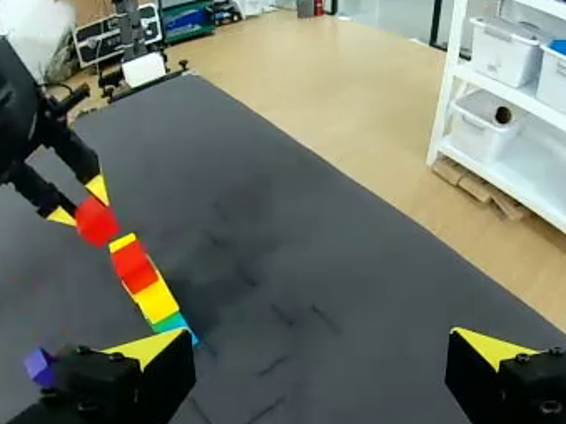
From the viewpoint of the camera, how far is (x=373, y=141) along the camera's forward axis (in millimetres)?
1820

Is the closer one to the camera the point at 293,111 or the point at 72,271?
the point at 72,271

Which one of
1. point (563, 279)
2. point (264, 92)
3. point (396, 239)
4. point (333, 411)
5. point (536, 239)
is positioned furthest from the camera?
point (264, 92)

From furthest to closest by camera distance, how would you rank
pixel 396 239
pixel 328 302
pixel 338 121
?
pixel 338 121 → pixel 396 239 → pixel 328 302

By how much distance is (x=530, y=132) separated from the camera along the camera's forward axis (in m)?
1.475

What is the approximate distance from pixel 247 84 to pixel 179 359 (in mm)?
2512

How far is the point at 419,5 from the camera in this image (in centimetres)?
279.4

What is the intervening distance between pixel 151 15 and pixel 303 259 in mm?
2888

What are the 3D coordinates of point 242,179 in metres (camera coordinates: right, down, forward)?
(-0.062, -0.049, 0.538)

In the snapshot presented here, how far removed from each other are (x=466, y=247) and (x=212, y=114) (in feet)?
3.590

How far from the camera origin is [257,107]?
2.155 meters

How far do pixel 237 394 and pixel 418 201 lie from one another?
4.446 ft

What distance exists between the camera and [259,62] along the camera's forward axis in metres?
2.699

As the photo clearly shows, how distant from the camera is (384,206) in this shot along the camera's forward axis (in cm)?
46.9

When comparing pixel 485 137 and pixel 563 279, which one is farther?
pixel 485 137

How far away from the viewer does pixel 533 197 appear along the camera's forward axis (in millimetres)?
1199

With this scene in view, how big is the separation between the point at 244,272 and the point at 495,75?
4.259ft

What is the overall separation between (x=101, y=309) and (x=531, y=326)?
509mm

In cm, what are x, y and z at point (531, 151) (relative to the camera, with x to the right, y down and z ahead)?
(120.5, -30.5, 140.1)

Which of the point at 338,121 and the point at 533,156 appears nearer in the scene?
the point at 533,156

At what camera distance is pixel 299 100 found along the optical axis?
218.5 centimetres

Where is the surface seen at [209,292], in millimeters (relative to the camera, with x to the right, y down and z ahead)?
(-86, 92, 395)

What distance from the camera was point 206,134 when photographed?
2.096 ft
